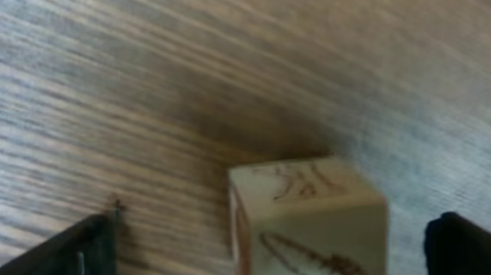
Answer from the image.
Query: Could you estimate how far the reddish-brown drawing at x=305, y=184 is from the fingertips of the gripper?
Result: From the fingertips, the distance to the reddish-brown drawing at x=305, y=184 comes to 18 millimeters.
